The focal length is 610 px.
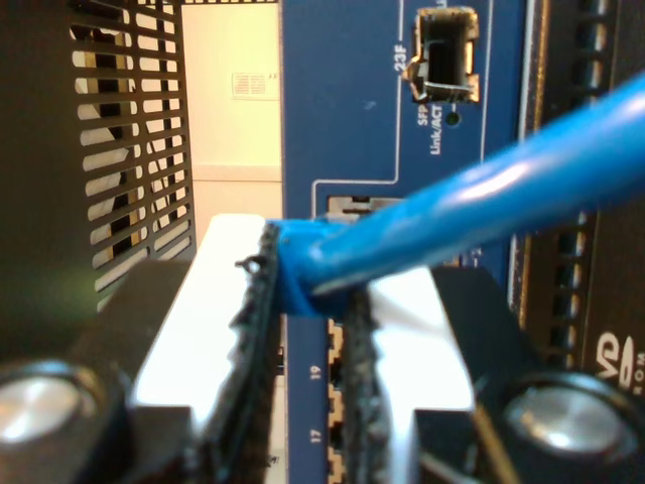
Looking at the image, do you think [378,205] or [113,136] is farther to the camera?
[113,136]

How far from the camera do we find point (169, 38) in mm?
480

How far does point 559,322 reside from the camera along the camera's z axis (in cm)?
10.9

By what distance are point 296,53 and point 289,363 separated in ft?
0.204

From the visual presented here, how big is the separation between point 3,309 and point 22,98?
0.099 metres

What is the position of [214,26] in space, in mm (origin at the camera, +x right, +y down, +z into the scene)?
(-536, -987, 2860)

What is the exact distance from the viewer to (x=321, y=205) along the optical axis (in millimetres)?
120

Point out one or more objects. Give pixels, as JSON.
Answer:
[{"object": "cable", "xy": [423, 227]}]

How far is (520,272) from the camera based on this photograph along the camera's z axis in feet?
0.361

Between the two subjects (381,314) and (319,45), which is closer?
(381,314)

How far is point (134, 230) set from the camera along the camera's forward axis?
16.51 inches

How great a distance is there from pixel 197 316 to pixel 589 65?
7.2 centimetres

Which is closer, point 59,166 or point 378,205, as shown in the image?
point 378,205

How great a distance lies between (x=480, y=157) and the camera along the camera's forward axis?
114 millimetres

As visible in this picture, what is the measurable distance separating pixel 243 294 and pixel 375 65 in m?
0.052

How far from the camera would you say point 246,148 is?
311.1 cm

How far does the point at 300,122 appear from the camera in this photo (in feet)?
0.380

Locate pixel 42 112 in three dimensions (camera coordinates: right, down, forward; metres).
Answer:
(-0.143, -0.063, 0.307)
